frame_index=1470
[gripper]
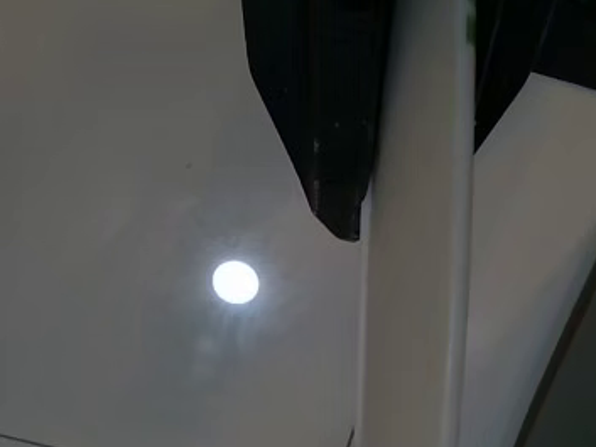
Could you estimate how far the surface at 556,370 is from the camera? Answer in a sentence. It's 57.8 centimeters away.
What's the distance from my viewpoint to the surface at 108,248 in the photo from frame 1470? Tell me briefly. About 57.1 centimeters from the camera.
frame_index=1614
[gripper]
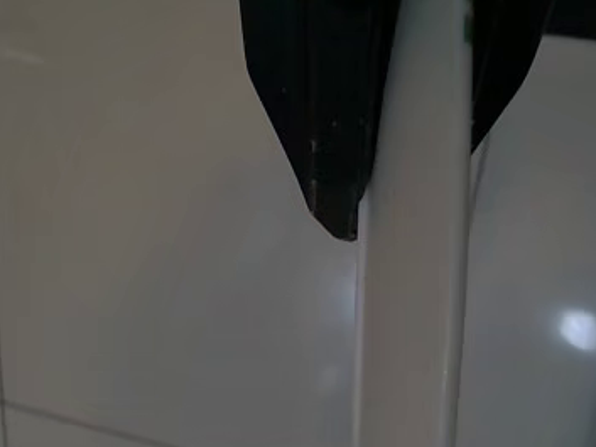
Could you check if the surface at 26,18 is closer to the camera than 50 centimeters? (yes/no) No.
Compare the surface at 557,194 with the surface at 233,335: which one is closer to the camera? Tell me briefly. Should be the surface at 557,194.
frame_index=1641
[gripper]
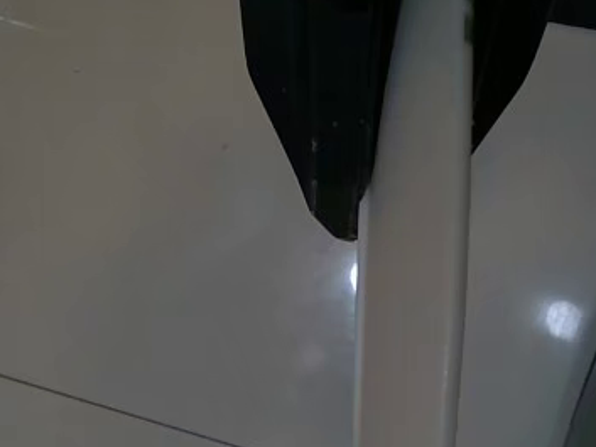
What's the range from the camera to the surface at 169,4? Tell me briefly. Roughly 56.2 centimeters.
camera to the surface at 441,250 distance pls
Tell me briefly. Approximately 7.0 centimeters.
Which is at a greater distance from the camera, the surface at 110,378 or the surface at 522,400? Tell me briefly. The surface at 110,378.
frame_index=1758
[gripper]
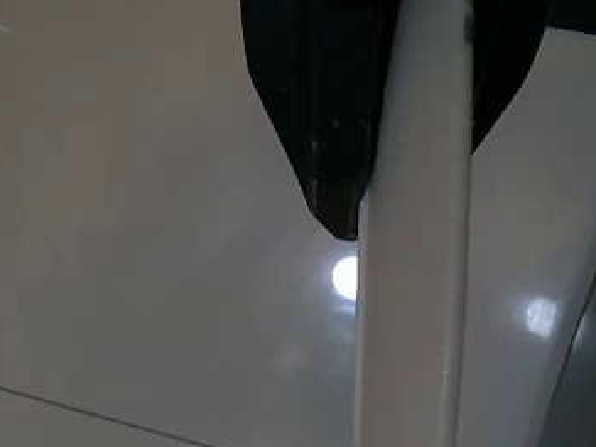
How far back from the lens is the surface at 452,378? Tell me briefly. 7.0 centimeters.
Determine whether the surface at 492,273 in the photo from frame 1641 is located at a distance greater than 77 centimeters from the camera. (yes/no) No.
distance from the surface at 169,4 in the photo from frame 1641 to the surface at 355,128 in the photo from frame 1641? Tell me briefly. approx 52.6 centimeters
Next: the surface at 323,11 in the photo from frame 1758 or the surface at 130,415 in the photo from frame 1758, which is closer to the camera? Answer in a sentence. That's the surface at 323,11 in the photo from frame 1758.
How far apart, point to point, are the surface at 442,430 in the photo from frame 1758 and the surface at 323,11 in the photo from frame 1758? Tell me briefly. Somewhere around 4.7 centimeters.
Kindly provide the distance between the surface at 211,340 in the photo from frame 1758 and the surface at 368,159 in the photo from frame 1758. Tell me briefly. Around 56.8 centimeters.
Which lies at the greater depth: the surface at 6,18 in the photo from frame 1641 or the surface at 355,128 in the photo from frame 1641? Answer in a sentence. The more distant is the surface at 6,18 in the photo from frame 1641.
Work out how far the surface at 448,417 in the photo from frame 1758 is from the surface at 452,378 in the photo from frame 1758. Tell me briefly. Somewhere around 0.5 centimeters.
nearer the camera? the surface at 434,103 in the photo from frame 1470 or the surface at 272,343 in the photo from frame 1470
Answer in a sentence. The surface at 434,103 in the photo from frame 1470 is in front.
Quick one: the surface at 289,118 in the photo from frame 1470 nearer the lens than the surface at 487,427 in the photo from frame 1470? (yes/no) Yes.
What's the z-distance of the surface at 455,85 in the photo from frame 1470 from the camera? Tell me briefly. 6.8 centimeters or so.
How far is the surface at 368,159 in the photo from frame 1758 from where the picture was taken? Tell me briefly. 8.2 centimeters from the camera.
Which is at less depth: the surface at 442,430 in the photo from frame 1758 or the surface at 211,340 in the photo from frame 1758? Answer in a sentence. It's the surface at 442,430 in the photo from frame 1758.
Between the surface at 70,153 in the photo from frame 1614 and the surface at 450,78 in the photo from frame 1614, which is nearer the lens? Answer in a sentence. The surface at 450,78 in the photo from frame 1614 is closer.
